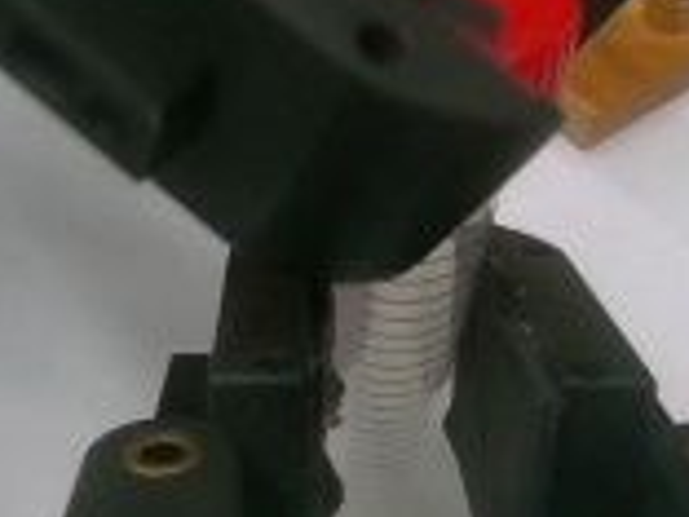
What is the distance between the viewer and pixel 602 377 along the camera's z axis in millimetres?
74

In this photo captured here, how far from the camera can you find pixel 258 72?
61 millimetres

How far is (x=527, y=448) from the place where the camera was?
77 mm

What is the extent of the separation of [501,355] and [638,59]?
234mm

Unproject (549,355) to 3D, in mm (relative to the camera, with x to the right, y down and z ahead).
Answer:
(16, 8, 77)

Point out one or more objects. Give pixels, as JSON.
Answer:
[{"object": "clear tube", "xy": [404, 333]}]

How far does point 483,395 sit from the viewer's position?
0.089 metres

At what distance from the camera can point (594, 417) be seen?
7.4cm

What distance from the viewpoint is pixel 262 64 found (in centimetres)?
6.0

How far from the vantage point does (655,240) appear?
27.1cm

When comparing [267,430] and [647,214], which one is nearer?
[267,430]

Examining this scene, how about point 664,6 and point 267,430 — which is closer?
point 267,430

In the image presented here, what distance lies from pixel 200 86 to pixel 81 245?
20.7 centimetres

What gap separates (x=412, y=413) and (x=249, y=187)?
3.8 centimetres

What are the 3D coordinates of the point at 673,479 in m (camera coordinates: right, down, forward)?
(0.023, 0.016, 0.069)

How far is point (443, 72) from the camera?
0.062 meters

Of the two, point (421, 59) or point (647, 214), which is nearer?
point (421, 59)

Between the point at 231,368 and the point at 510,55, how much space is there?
3.3cm
